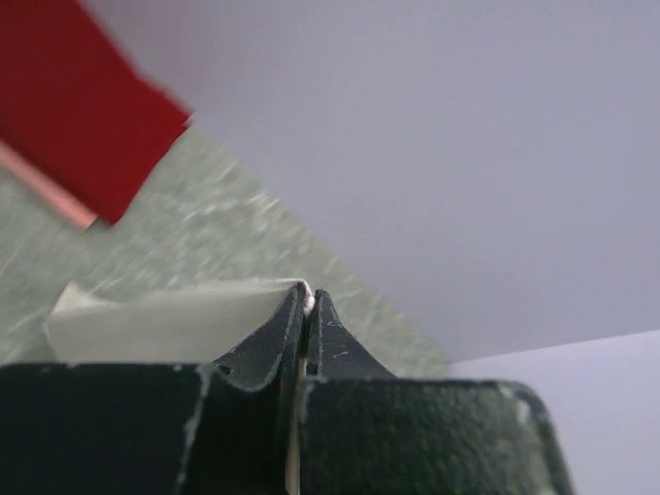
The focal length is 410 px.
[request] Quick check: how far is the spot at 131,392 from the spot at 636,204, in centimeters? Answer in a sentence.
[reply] The distance of the spot at 131,392 from the spot at 636,204 is about 76.0 centimeters.
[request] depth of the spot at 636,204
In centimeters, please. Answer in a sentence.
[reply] From where the picture was taken, the spot at 636,204 is about 61.0 centimeters away.
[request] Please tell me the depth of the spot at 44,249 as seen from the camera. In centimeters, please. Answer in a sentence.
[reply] The spot at 44,249 appears at a camera distance of 43.1 centimeters.
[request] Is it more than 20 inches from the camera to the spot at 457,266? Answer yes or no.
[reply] Yes
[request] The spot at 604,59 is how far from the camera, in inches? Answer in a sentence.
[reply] Seen from the camera, the spot at 604,59 lies at a depth of 18.5 inches.
